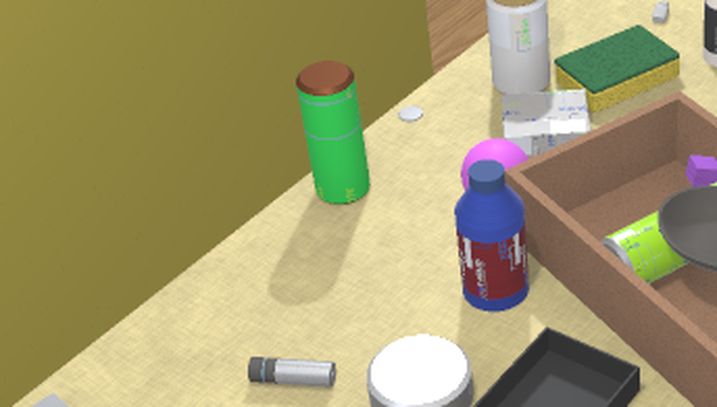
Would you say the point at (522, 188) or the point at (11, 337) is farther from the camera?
The point at (11, 337).
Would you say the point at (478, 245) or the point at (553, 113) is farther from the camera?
The point at (553, 113).
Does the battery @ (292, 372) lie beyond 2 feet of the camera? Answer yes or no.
Yes.
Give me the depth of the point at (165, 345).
4.2 feet.
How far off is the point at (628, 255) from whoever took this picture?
4.0 feet.
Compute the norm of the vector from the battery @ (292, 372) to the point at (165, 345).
0.4 feet.
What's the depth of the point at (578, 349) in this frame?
3.9 feet.
